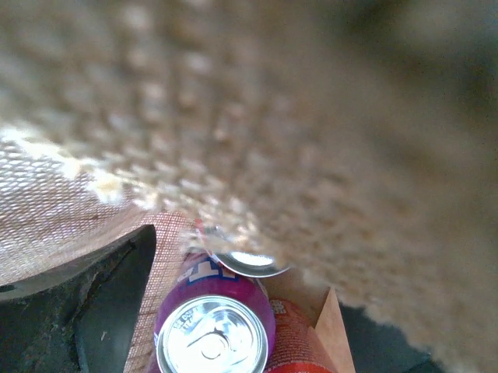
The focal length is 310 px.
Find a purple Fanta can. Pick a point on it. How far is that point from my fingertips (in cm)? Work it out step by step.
Where the fingertips would meet: at (241, 230), depth ≈ 14.9 cm
Purple Fanta can: at (215, 324), depth ≈ 14.8 cm
Forward = object depth - fingertip depth = 14.8 - 14.9 = -0.1 cm
Right of the fingertips ≈ -1.3 cm
Down from the fingertips ≈ 4.6 cm
Distance = √(forward² + right² + down²) = √((-0.1)² + (-1.3)² + 4.6²) = 4.8 cm
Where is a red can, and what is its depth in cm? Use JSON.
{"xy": [299, 353], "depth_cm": 17.6}
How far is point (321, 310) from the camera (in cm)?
26.4
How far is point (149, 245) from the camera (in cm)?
14.1
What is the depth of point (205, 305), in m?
0.147
